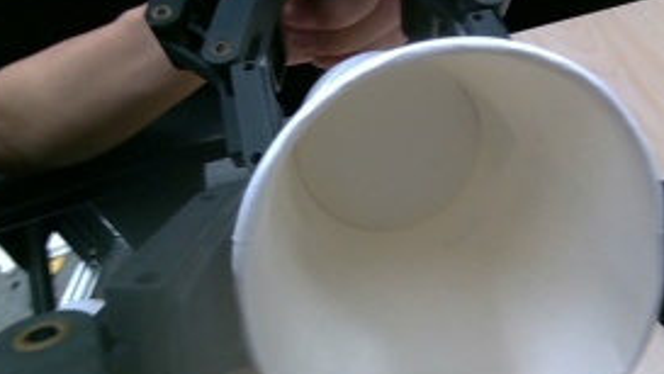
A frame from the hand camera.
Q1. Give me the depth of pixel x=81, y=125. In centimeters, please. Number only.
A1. 38.7

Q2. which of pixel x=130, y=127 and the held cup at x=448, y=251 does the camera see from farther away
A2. pixel x=130, y=127

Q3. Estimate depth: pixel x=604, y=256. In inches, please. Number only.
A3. 3.4

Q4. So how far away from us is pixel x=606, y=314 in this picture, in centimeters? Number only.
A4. 8.3

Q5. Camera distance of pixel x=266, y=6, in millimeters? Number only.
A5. 158

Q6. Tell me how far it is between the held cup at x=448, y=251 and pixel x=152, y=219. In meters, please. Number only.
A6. 0.404

